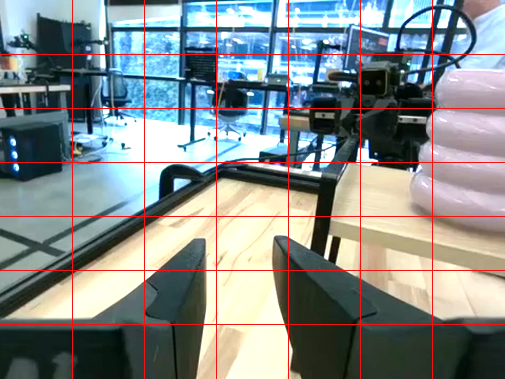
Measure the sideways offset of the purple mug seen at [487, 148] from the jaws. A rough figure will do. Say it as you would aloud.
right seventeen centimetres

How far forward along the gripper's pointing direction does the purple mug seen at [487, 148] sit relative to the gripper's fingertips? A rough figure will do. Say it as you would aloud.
twelve centimetres

